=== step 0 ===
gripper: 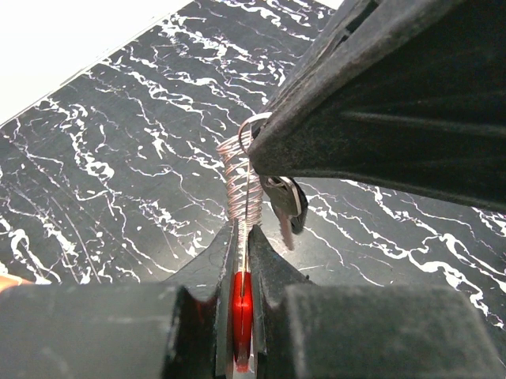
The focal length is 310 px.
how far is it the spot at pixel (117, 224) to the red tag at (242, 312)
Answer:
0.349 m.
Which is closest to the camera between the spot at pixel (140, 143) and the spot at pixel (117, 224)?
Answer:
The spot at pixel (117, 224).
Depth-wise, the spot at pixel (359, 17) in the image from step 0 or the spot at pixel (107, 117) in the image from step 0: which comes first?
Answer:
The spot at pixel (359, 17) in the image from step 0.
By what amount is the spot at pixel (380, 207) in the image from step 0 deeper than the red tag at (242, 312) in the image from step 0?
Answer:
0.323 m.
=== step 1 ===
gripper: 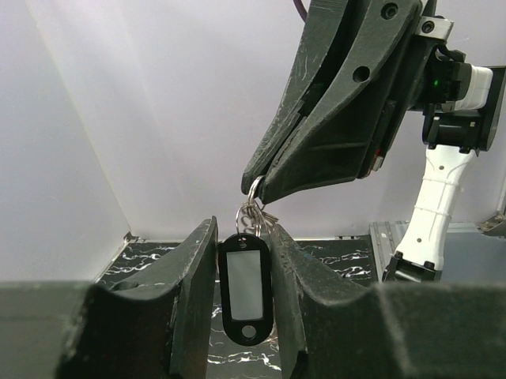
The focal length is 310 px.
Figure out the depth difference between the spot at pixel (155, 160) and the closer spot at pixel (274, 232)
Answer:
0.706 m.
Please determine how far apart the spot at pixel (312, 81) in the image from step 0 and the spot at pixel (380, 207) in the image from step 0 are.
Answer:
0.368 m.
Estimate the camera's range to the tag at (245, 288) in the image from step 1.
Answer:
0.118 m.
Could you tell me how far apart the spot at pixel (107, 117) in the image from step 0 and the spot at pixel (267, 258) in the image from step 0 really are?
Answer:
0.456 m.
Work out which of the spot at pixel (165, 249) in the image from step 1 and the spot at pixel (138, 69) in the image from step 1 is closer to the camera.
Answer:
The spot at pixel (138, 69) in the image from step 1.
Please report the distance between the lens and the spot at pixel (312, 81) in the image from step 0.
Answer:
0.072 m.
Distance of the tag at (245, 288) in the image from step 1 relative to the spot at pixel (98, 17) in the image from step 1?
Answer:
0.753 m.
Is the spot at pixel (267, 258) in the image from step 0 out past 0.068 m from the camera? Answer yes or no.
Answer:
Yes.
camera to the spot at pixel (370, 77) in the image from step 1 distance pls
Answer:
0.154 m.
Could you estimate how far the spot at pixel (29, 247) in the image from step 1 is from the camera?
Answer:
0.704 m.
